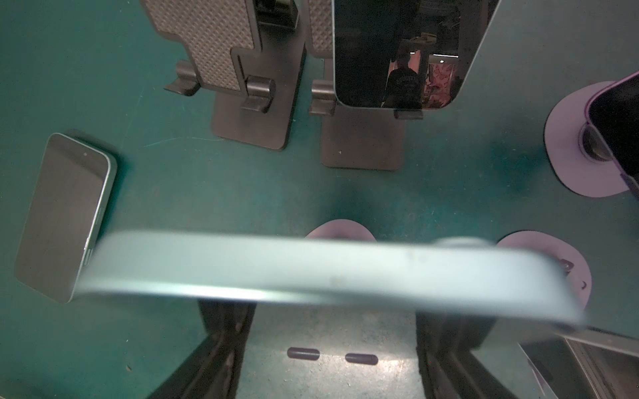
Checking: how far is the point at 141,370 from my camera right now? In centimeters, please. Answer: Around 22cm.
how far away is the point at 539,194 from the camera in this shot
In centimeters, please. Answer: 18cm from the camera.
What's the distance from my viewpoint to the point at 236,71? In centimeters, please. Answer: Maybe 14cm.
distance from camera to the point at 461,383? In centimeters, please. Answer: I'd say 6cm.
